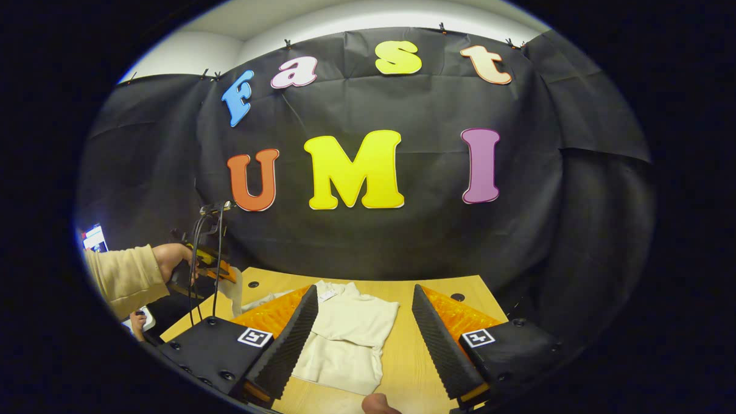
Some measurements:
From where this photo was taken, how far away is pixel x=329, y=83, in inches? around 27.3 inches
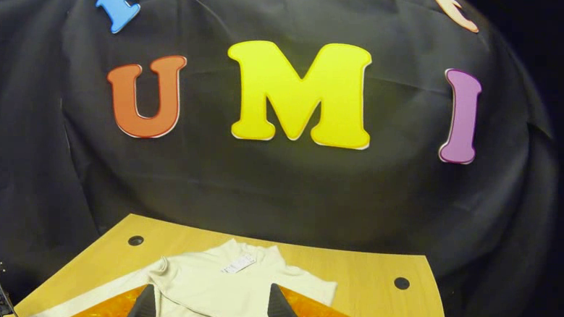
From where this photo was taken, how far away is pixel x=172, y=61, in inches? around 24.6 inches
